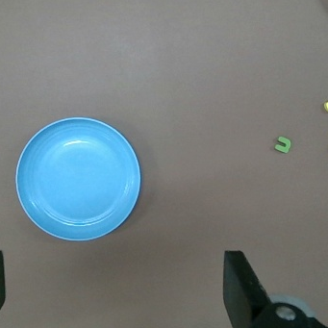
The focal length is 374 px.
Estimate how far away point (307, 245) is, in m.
0.64
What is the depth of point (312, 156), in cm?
63.5
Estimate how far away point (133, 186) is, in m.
0.60
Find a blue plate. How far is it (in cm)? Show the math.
Pixel: (79, 180)
Endpoints: (15, 179), (140, 179)
Size in pixels = 140 - 15 = 125 px
Actual size ≈ 19.9 cm
Depth = focal length * actual size / size in pixels = 374 * 19.9 / 125 = 59.5 cm
